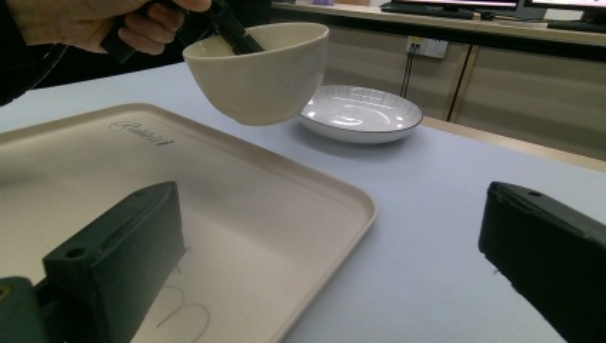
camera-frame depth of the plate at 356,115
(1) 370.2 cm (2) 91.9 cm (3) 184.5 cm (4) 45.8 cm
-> (4)
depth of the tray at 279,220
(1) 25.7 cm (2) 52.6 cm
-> (1)
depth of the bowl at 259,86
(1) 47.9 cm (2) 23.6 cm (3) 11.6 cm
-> (2)
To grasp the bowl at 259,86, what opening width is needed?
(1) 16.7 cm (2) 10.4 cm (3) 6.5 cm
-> (2)
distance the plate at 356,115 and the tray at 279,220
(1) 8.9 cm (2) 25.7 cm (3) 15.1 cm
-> (2)
